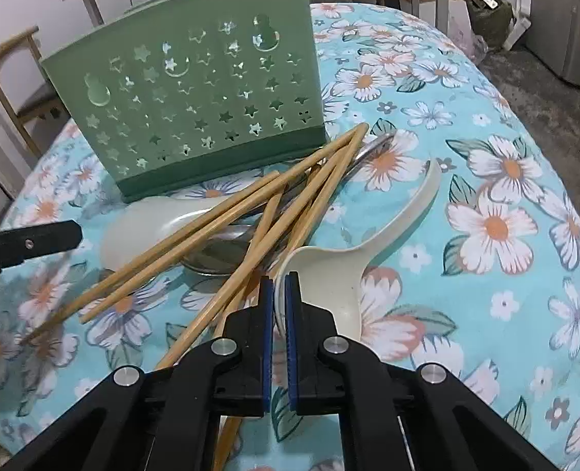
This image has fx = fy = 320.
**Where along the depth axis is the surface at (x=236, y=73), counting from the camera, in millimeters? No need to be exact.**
187

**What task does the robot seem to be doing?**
It seems to be picking up or moving utensils on the table one at a time.

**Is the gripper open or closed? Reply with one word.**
Closed

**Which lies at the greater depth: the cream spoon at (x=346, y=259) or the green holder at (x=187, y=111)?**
green holder

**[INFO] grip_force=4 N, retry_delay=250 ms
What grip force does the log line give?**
The log line gives a grip force of 4 N.

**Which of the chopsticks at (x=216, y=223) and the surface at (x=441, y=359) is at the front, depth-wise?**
surface at (x=441, y=359)

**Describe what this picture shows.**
A black gripper holds a pale spoon over a flower-patterned tablecloth, with wooden chopsticks, other spoons and a green container decorated with small trees and ornaments.

